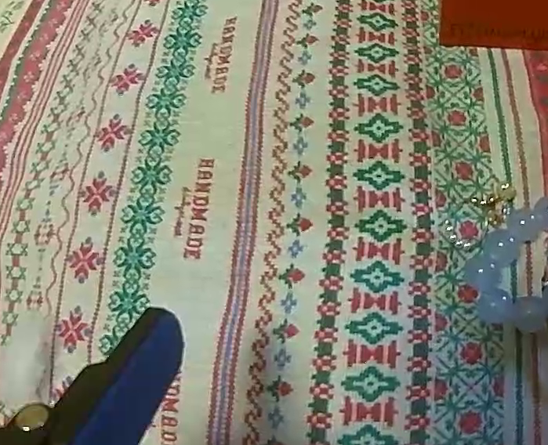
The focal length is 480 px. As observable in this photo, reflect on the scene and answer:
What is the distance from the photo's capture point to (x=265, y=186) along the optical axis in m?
0.174

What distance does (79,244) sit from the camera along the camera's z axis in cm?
18.9

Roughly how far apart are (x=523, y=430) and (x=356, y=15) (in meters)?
0.169

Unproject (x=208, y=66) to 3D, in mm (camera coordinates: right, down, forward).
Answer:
(-30, -67, 201)

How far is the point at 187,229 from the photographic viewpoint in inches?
6.97

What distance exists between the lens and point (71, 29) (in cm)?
25.8

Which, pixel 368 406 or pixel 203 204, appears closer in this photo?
pixel 368 406

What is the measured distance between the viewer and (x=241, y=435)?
143mm

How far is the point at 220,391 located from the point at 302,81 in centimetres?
11.7

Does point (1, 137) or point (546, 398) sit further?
point (1, 137)

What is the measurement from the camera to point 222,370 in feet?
0.504

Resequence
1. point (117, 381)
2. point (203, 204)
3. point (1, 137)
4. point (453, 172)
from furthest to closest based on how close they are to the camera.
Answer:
point (1, 137)
point (203, 204)
point (453, 172)
point (117, 381)

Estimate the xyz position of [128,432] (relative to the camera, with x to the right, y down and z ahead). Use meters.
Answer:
(-0.031, 0.041, 0.087)

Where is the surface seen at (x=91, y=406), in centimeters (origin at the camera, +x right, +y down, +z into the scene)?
(-3.4, 3.3, 7.8)

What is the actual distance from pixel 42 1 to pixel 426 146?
281 mm

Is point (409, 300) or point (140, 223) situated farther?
point (140, 223)

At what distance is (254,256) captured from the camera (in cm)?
16.6

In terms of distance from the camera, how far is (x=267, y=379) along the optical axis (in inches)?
5.82

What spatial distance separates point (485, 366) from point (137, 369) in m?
0.100

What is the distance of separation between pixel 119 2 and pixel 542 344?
10.12 inches

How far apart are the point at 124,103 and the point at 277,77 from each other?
72 mm

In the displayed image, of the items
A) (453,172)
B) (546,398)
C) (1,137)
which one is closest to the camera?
(546,398)

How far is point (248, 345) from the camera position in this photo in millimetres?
154
